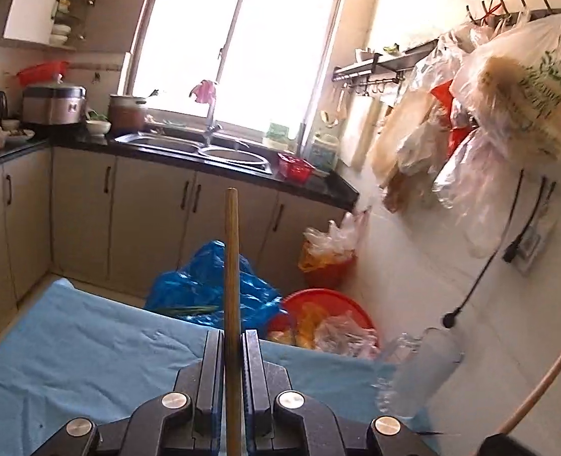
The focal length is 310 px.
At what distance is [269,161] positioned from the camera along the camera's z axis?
1576 millimetres

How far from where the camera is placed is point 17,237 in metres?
0.97

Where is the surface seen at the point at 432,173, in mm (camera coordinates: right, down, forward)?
(415, -153, 764)

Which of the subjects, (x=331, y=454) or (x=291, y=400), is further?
(x=291, y=400)

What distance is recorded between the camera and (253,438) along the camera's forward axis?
0.07 metres

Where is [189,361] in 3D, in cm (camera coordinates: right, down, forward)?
(-12.9, 19.3, 40.4)

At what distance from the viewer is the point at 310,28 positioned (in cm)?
160.7

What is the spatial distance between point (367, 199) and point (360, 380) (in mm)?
887

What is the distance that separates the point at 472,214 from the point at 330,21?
5.222 feet

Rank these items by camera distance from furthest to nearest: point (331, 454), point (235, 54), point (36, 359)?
1. point (235, 54)
2. point (36, 359)
3. point (331, 454)

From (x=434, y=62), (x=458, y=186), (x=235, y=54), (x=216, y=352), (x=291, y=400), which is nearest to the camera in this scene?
(x=291, y=400)

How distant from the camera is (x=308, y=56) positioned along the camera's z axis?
167.3 centimetres

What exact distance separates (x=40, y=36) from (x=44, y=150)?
63.5cm

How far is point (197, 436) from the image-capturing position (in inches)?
2.60

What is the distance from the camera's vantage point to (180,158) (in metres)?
1.24

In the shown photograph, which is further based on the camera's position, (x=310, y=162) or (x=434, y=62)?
(x=310, y=162)

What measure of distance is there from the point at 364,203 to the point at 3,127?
67.41 inches

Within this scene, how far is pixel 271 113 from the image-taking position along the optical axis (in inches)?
70.06

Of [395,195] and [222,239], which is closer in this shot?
[395,195]

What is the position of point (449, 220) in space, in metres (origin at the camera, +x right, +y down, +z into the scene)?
(0.444, -0.028, 0.726)

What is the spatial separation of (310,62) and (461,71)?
145.0 cm

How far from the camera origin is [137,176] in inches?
48.65

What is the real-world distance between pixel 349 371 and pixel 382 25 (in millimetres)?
1614
